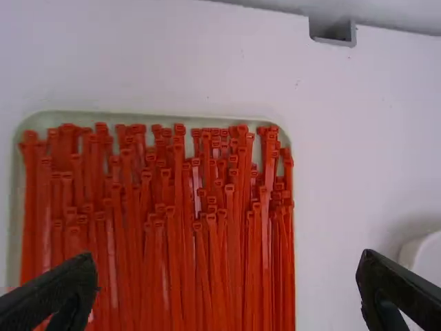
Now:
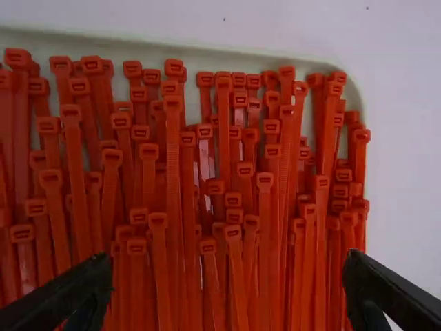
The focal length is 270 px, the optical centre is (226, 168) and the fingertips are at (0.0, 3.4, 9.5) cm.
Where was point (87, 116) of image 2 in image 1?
[133, 154]
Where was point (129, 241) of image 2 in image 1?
[155, 221]
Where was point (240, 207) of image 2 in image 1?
[215, 203]
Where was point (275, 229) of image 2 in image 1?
[236, 217]
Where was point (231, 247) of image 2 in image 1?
[210, 226]
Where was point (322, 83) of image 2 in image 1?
[264, 132]
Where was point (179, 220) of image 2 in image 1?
[181, 210]
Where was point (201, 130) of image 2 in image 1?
[194, 161]
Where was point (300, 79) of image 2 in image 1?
[251, 131]
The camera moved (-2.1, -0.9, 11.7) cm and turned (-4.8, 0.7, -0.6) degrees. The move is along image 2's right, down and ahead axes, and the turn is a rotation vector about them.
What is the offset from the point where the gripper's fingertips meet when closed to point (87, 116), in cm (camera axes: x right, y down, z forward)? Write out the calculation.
Same point in image 1: (133, 154)
Lens distortion: small
Corrected for the turn = (133, 154) rotated by (4.8, -0.7, 0.6) degrees = (129, 130)
Shift in x = 129 − 87 = 42 px
Pixels from centre = 129 − 226 = -97 px
Depth = (focal length × move right − pixels from centre × move ahead) ÷ shift = (270 × (-2.1) − (-97) × 11.7) ÷ 42 = (-567 − (-1134.9)) ÷ 42 = 567.9 ÷ 42 = 13.5 cm
Right of the camera = (x − centre x) × depth ÷ focal length = (87 − 226) × 13.5 ÷ 270 = -7.0 cm
Down from the camera = (y − centre y) × depth ÷ focal length = (116 − 168) × 13.5 ÷ 270 = -2.6 cm
Offset = (right, down, depth) − fingertips = (-7.0, -2.6, 13.5) − (0.0, 3.4, 9.5) = (-7.0, -6.0, 4.0) cm
Would closing now pinch that exact spot? no
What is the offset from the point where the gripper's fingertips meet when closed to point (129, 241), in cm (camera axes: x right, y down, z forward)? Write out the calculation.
Same point in image 1: (155, 221)
Lens distortion: small
Corrected for the turn = (155, 221) rotated by (4.8, -0.7, 0.6) degrees = (152, 197)
Shift in y = 197 − 241 = -44 px
Pixels from centre = 197 − 168 = 29 px
Depth = (focal length × move down − pixels from centre × move ahead) ÷ shift = (270 × (-0.9) − 29 × 11.7) ÷ (-44) = (-243 − 339.3) ÷ (-44) = -582.3 ÷ (-44) = 13.2 cm
Right of the camera = (x − centre x) × depth ÷ focal length = (129 − 226) × 13.2 ÷ 270 = -4.7 cm
Down from the camera = (y − centre y) × depth ÷ focal length = (241 − 168) × 13.2 ÷ 270 = 3.6 cm
Offset = (right, down, depth) − fingertips = (-4.7, 3.6, 13.2) − (0.0, 3.4, 9.5) = (-4.7, 0.2, 3.7) cm
Would closing now pinch that exact spot? no
